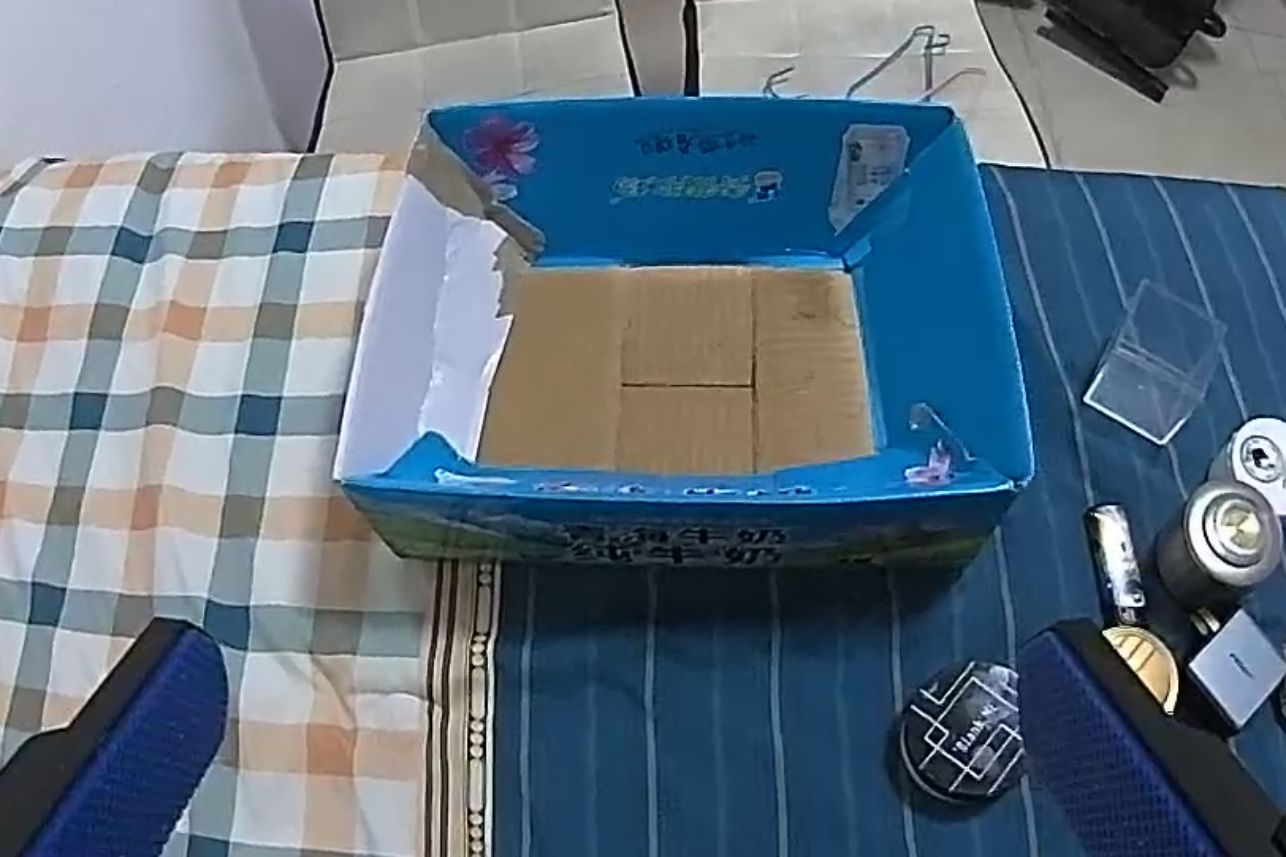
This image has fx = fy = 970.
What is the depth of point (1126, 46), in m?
1.674
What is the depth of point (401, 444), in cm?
52.9
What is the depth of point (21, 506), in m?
0.573
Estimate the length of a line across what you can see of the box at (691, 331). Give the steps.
Physical size ≈ 34.5 cm
Edge pixels: (361, 331), (1012, 331)
Size in pixels = 1012 - 361 = 651 px
